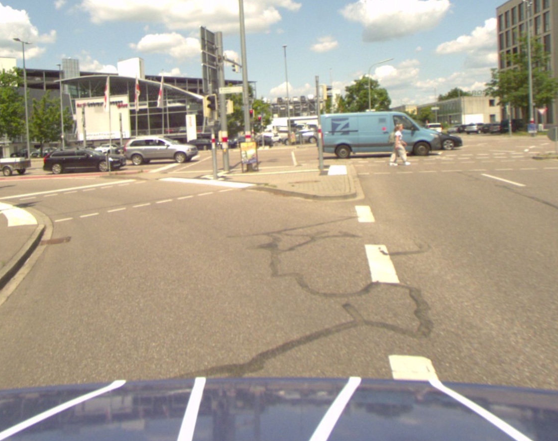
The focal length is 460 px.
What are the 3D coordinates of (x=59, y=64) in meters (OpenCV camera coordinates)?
(-23.83, -16.61, 44.21)

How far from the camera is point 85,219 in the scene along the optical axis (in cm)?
1069

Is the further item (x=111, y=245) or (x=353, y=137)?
(x=353, y=137)

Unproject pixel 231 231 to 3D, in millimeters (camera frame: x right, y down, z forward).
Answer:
(-903, 177, 8175)

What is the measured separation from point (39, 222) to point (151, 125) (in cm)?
6101

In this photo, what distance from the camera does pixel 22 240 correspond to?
7729mm

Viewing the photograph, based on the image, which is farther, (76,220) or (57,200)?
(57,200)

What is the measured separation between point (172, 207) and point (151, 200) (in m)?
2.28

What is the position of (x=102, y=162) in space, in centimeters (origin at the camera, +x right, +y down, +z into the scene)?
(-1015, -322, 2452)

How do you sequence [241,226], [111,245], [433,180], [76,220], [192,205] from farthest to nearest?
[433,180], [192,205], [76,220], [241,226], [111,245]

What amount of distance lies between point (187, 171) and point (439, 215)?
15.7 meters

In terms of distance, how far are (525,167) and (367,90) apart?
41.2 metres

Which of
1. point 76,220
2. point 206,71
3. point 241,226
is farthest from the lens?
point 206,71

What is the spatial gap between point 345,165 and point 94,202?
11316mm

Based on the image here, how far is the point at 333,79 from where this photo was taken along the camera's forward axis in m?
54.8

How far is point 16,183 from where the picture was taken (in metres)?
21.2

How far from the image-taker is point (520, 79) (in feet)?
184

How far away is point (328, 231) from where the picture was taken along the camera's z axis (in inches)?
309

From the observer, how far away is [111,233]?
8.59m

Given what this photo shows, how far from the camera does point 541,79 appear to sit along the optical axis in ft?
184

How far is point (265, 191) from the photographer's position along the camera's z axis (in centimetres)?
1259

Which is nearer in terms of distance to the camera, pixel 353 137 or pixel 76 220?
pixel 76 220

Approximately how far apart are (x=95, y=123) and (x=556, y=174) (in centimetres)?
6323
